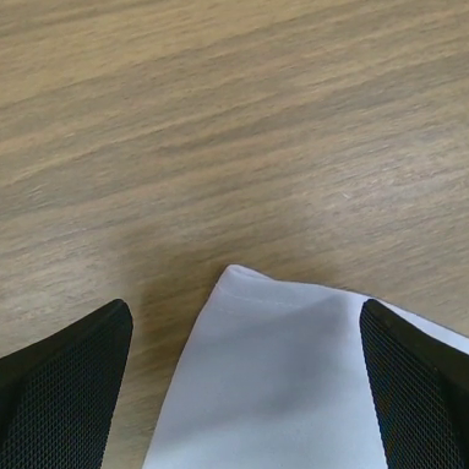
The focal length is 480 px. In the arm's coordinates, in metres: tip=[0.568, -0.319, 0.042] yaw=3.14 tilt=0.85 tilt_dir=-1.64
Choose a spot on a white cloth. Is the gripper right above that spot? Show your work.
White cloth: at (266, 450)
Going straight down, the gripper lands at: (241, 305)
Offset right in the picture: about 0.008 m
Offset up in the picture: about -0.051 m
Picture right, in the arm's axes = (cos(yaw), sin(yaw)) = (cos(3.14), sin(3.14)) = (-1.000, 0.002)
Picture up, in the arm's axes = (-sin(yaw), cos(yaw)) = (-0.002, -1.000)
Move = offset right * picture right + offset up * picture up = 0.008 * (-1.000, 0.002) + (-0.051) * (-0.002, -1.000) = (-0.008, 0.051) m
New position = tip + move = (0.568, -0.319) + (-0.008, 0.051) = (0.560, -0.268) m
Distance to move = sqrt((-0.008)^2 + 0.051^2) = 0.052 m
Lined up (within 0.02 m)? 0.052 >= 0.02, so no
